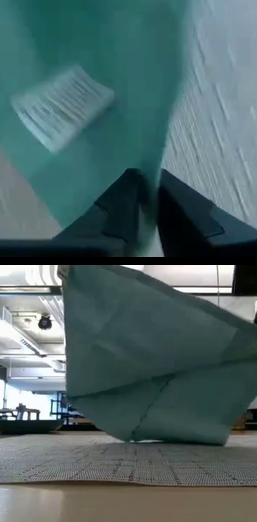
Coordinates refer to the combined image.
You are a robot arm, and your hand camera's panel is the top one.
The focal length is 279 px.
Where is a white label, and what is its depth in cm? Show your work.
Pixel: (61, 105)
Edge pixels: (29, 131), (88, 75)
Apparent size = sqrt((88 - 29)^2 + (131 - 75)^2) = 81 px
True size: about 6.9 cm
Depth = focal length * true size / apparent size = 279 * 6.9 / 81 = 23.8 cm
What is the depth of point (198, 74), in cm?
23.7
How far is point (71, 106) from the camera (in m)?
0.235
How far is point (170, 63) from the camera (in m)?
0.235
